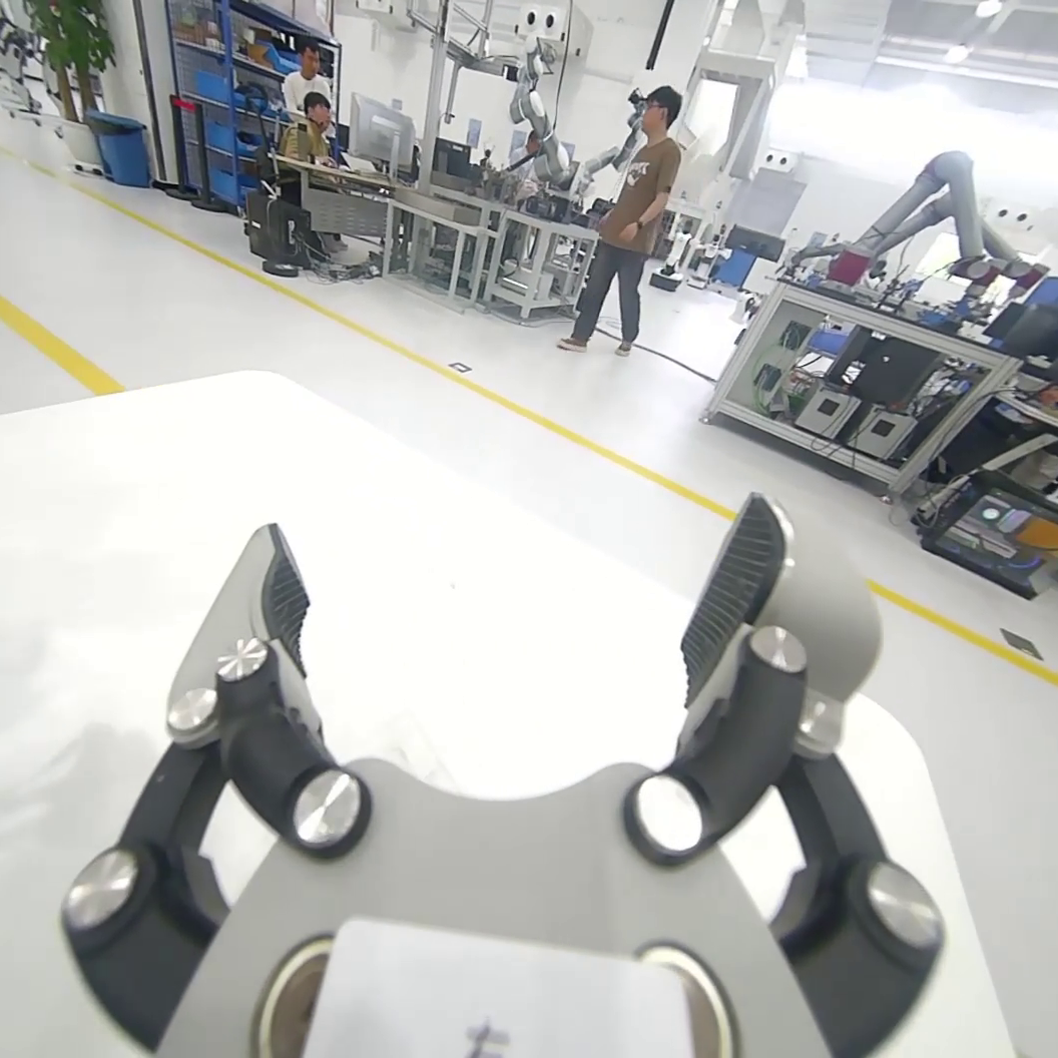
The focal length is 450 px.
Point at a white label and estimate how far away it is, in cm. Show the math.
Position in the image: (403, 990)
Edge pixels: (322, 988), (682, 988)
Apparent span = 682 - 322 = 360 px
Actual span ≈ 3.6 cm
Depth = focal length × actual span / apparent span = 450 × 3.6 / 360 = 4.5 cm
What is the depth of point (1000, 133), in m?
4.269
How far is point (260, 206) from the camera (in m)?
3.313
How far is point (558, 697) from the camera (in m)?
0.393
